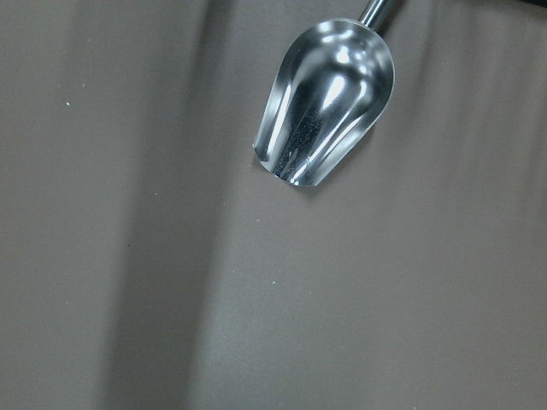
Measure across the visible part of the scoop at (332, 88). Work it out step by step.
Actual size ≈ 9.8 cm
Endpoints: (280, 64), (382, 111)
Size in pixels = √((382 − 280)² + (111 − 64)²) = 112 px
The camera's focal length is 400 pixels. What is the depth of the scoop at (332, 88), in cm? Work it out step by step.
Depth = focal length × actual size ÷ size in pixels = 400 × 9.8 ÷ 112 = 35.0 cm
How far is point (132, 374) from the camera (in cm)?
39.5
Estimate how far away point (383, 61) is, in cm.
33.8
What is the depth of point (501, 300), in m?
0.383
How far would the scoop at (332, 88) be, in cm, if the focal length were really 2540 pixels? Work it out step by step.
Depth = focal length × actual size ÷ size in pixels = 2540 × 9.8 ÷ 112 = 222.2 cm
